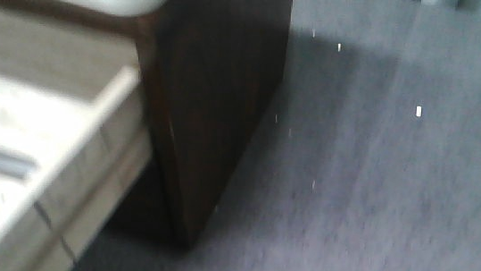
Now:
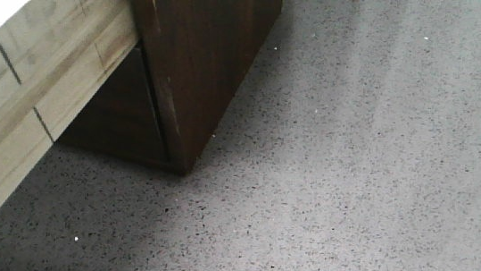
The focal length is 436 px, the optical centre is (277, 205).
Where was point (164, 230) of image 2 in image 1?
out of view
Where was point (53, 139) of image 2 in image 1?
[74, 257]
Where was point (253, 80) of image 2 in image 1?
[255, 149]
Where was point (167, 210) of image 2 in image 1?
out of view
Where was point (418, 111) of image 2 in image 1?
[409, 186]
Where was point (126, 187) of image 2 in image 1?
[133, 261]
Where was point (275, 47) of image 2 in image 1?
[276, 116]
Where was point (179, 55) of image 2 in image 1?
[189, 157]
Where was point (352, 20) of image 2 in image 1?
[349, 87]
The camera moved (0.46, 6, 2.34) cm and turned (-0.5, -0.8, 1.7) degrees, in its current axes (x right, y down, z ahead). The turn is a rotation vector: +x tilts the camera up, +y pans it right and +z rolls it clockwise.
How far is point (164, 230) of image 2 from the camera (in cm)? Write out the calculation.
Match in image 1: out of view, so can't triangulate
Depth ≈ 31.6 cm
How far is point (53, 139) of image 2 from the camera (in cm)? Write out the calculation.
Match in image 1: (74, 257)
Lens distortion: small
Corrected for the turn = (74, 257) rotated by (0.5, 0.8, -1.7) degrees = (83, 259)
Shift in y = 259 - 139 = 120 px
Pixels from centre = 259 - 205 = 54 px
Depth = (focal length × move down - pixels from centre × move ahead) / shift = (436 × 6 - 54 × 2.34) / 120 = (2616 - 126.36) / 120 = 2489.64 / 120 = 20.7 cm
